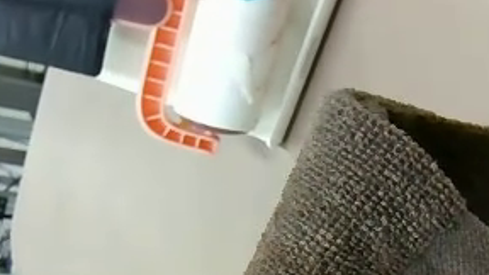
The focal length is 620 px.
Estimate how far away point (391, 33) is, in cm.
28.0
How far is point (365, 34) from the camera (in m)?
0.294
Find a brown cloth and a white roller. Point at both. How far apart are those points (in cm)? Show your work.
Brown cloth: at (376, 258), depth ≈ 11.7 cm
White roller: at (236, 29), depth ≈ 29.5 cm
Difference across the image ≈ 10.6 cm
Depth difference = 29.5 - 11.7 = 17.8 cm
Total distance = sqrt(difference across the image^2 + depth difference^2) = sqrt(10.6^2 + 17.8^2) = 20.7 cm
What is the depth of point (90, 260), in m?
0.552
